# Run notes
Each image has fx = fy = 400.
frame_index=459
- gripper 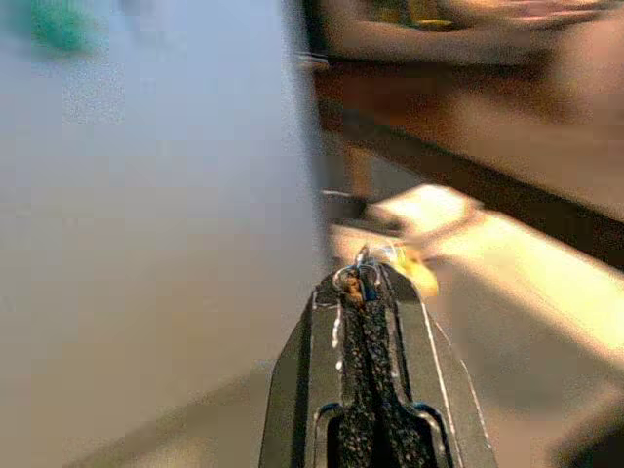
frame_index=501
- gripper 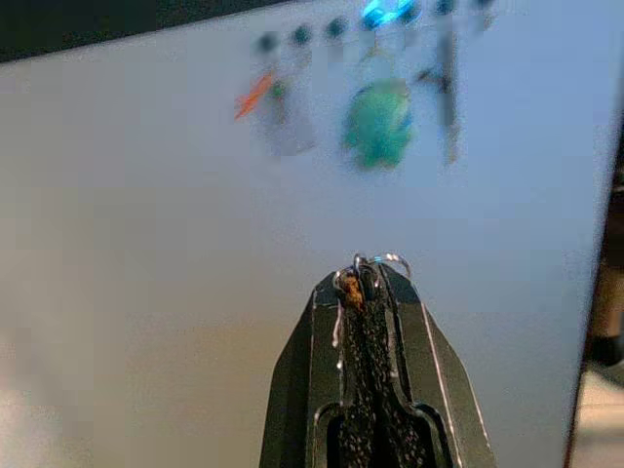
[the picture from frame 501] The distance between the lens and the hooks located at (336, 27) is 425 mm.
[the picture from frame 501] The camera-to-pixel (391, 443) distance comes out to 64 mm.
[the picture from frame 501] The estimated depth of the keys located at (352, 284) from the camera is 92 mm.
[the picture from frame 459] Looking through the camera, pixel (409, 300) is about 81 mm away.
